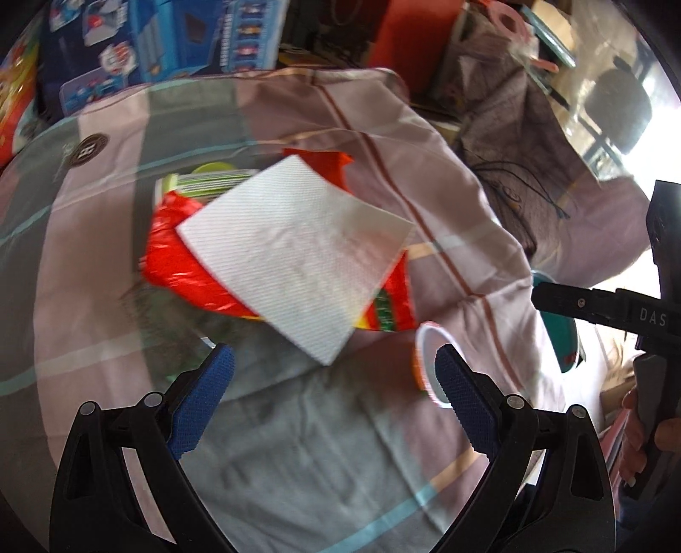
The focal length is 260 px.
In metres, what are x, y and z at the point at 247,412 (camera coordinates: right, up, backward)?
(-0.058, -0.091, -0.152)

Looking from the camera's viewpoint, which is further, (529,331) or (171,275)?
(529,331)

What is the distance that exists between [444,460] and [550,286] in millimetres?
158

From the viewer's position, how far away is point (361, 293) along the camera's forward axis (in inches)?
7.35

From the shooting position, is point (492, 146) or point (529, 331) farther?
point (492, 146)

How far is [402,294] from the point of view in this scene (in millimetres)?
201

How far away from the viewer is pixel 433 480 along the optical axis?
0.152 metres

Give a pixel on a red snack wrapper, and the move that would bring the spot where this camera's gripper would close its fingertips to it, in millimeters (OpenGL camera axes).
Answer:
(187, 268), offset (-90, 40, -15)

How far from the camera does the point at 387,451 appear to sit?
0.530 ft

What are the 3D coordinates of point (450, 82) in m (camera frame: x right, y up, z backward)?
(0.308, 0.506, -0.491)

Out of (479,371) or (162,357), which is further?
(479,371)

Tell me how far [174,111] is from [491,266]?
0.509 meters

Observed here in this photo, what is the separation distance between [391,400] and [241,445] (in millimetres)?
115

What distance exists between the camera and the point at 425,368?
0.586 ft

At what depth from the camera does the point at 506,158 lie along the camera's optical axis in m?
0.499

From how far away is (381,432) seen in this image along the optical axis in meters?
0.168

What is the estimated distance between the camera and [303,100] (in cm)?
34.7

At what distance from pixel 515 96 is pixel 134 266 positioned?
0.722 m

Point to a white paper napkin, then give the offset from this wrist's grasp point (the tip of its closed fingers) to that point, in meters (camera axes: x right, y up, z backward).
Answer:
(298,251), offset (-0.025, 0.053, -0.057)
